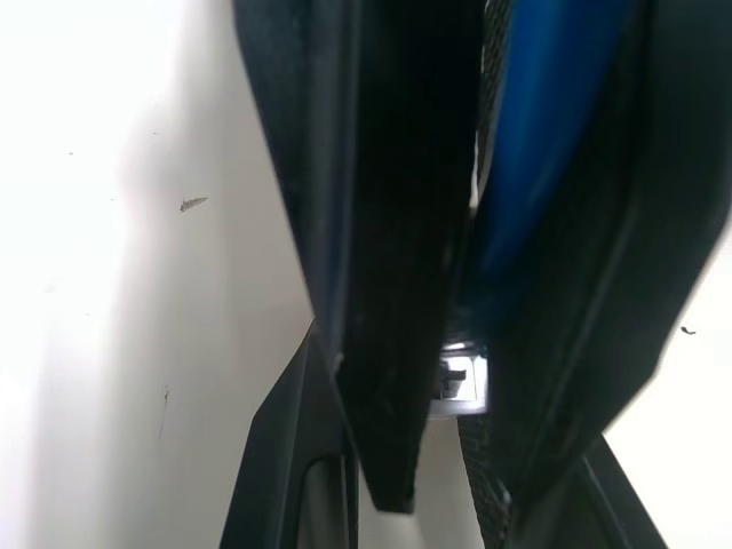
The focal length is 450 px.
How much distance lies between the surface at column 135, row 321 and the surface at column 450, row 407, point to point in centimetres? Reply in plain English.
approx 6.9cm

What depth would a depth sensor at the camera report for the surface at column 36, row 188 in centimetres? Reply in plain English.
That's 10.4cm.

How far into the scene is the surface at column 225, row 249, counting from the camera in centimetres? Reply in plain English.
That's 10.3cm.

